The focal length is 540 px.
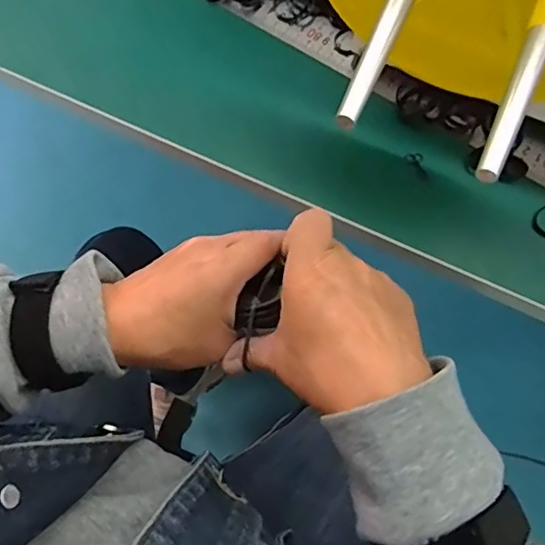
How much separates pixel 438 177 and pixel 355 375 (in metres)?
0.200

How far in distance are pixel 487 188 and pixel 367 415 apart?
22.2cm

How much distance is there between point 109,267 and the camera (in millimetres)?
315

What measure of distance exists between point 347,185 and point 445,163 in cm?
7.3

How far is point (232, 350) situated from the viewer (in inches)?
12.01

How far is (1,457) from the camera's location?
0.652 ft

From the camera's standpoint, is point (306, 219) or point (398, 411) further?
point (306, 219)

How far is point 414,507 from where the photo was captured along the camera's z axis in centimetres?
22.2

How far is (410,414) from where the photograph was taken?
22.9 centimetres

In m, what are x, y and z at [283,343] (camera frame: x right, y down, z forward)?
(0.005, 0.036, 0.273)

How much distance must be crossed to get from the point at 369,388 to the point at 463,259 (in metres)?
0.171

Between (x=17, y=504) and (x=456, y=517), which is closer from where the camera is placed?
(x=17, y=504)

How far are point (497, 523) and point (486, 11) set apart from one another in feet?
0.795

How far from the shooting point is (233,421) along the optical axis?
1.008 m

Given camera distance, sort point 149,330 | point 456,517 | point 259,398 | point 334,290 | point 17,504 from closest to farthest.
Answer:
1. point 17,504
2. point 456,517
3. point 334,290
4. point 149,330
5. point 259,398

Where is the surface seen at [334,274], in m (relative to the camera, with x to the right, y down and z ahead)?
(0.030, 0.001, 0.261)

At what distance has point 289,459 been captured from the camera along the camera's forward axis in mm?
515

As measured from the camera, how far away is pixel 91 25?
473 mm

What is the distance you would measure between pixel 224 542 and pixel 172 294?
12.2 cm

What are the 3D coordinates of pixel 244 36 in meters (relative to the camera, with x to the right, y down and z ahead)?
(-0.021, -0.180, 0.418)

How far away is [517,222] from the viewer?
0.373m

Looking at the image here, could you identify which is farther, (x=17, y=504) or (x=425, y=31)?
(x=425, y=31)

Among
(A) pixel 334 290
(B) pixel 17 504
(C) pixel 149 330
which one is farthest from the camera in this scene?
(C) pixel 149 330
